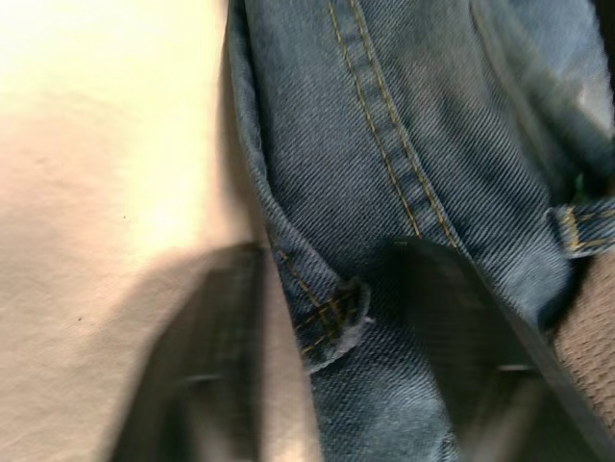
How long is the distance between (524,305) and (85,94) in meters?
0.13

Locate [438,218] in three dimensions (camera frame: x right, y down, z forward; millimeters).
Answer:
(35, -2, 101)

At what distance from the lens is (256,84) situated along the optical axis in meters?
0.11

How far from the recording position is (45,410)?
0.07m

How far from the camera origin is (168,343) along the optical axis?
64mm

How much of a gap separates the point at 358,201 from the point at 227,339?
5.5 centimetres

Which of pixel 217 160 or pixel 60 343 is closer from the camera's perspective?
pixel 60 343

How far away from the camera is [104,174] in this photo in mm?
90

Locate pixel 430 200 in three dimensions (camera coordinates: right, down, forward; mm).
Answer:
(34, -7, 103)

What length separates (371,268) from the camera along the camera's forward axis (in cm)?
9.6

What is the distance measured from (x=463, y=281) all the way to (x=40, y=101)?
0.10 m

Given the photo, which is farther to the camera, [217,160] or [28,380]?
[217,160]

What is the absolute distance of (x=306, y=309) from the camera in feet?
0.31

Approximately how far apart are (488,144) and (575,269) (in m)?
0.04

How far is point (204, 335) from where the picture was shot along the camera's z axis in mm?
64

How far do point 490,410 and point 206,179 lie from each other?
0.09 m

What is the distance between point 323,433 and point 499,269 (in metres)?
0.06

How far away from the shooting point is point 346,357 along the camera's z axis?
90 mm

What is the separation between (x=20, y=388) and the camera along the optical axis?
7.4 centimetres

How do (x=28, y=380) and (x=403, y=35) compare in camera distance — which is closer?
(x=28, y=380)

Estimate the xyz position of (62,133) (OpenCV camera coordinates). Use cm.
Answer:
(-5.8, -2.2, 8.6)
